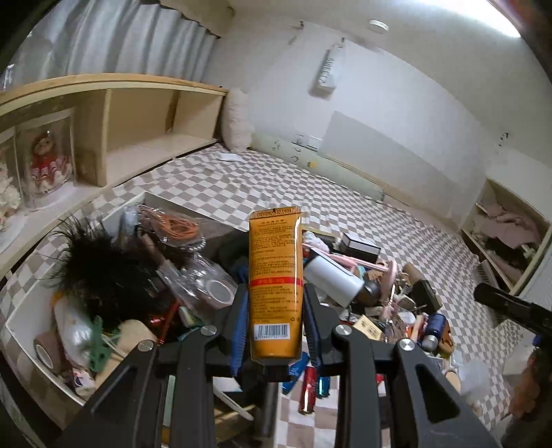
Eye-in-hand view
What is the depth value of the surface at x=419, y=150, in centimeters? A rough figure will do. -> 109
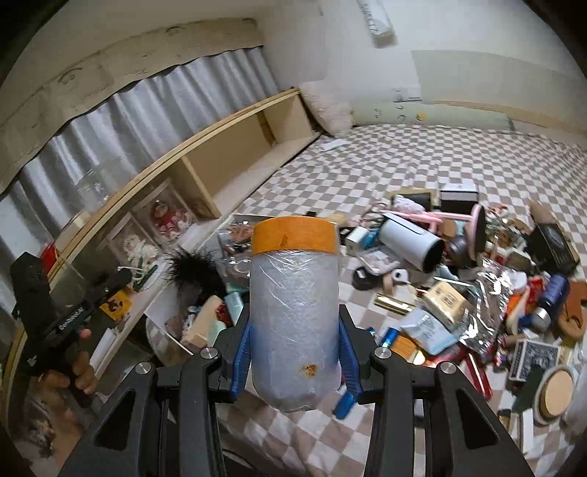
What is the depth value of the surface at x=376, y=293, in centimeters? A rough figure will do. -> 39
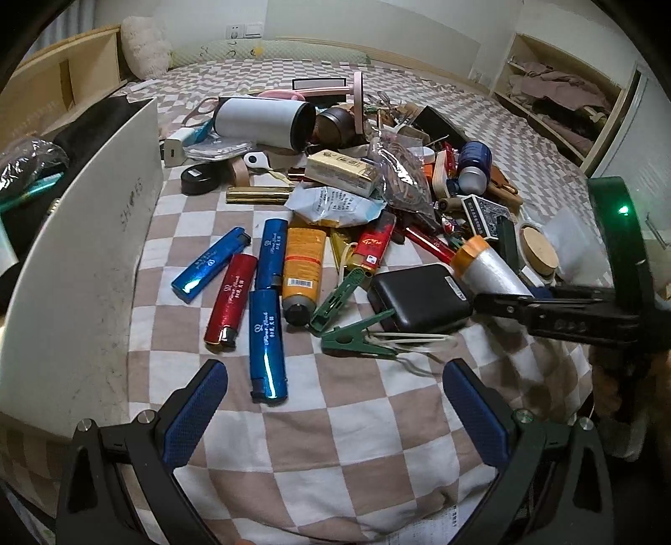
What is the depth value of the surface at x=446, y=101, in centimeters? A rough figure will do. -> 71
